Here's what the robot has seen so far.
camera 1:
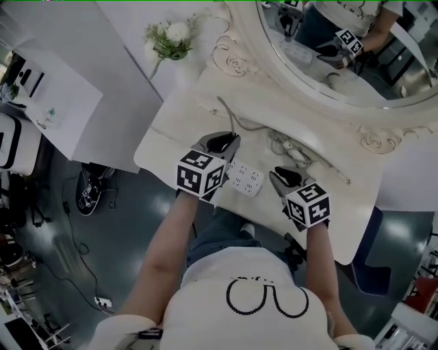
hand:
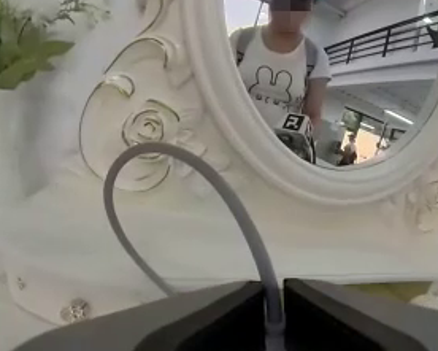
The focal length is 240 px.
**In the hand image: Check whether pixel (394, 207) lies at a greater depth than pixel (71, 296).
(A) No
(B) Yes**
(B)

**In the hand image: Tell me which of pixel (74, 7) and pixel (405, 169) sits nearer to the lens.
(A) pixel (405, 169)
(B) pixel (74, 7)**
(B)

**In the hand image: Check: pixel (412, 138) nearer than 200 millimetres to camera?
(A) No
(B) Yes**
(A)

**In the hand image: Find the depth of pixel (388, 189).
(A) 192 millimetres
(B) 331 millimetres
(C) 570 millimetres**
(B)

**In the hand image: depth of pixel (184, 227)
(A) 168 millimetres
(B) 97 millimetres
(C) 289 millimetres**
(C)

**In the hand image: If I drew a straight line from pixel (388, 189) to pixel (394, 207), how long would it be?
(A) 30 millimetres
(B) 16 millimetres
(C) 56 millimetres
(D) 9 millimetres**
(C)

